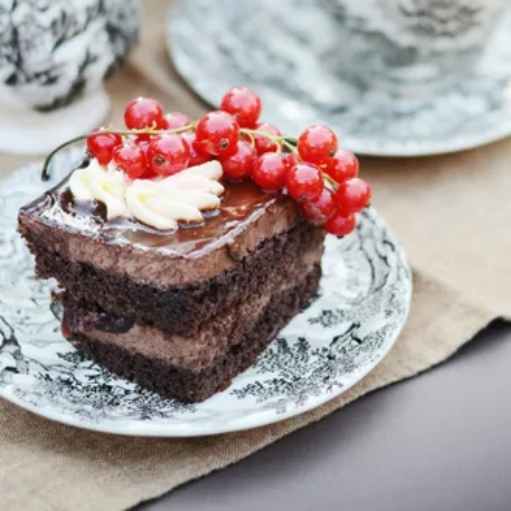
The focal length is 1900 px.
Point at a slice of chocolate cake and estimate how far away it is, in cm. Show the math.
Pixel: (190, 239)
Opposite edges: (62, 317), (351, 152)
Span in pixels = sqrt((351 - 62)^2 + (317 - 152)^2) = 333 px
Actual span ≈ 9.0 cm
Distance = focal length * actual span / span in pixels = 1900 * 9.0 / 333 = 51.4 cm
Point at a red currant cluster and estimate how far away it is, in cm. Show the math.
Pixel: (239, 156)
Opposite edges: (103, 128), (370, 190)
Span in pixels = sqrt((370 - 103)^2 + (190 - 128)^2) = 274 px
Actual span ≈ 7.5 cm
Distance = focal length * actual span / span in pixels = 1900 * 7.5 / 274 = 52.0 cm
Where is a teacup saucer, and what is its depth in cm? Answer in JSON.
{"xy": [370, 114], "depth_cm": 62.1}
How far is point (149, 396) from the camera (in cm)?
50.5
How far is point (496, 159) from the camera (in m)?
0.612
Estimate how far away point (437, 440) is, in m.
0.510
